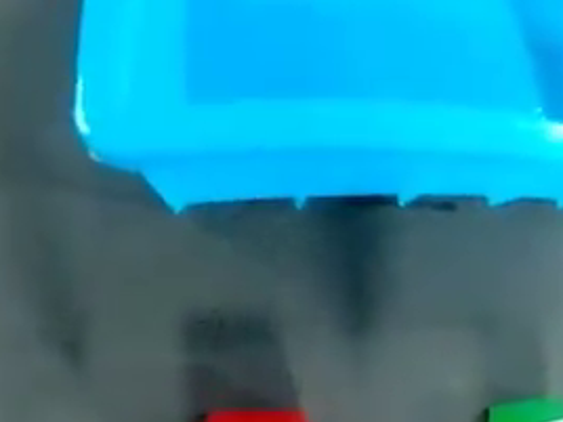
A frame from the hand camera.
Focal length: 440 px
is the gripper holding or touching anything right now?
I can't see it clearly holding or touching anything in this view.
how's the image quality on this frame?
Blurry and low detail
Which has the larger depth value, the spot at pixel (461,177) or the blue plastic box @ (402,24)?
the blue plastic box @ (402,24)
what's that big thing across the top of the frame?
A bright blue, shiny plastic-looking object
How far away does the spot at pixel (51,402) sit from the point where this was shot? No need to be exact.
0.12 meters
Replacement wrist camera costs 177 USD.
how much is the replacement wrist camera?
The replacement wrist camera costs 177 USD.
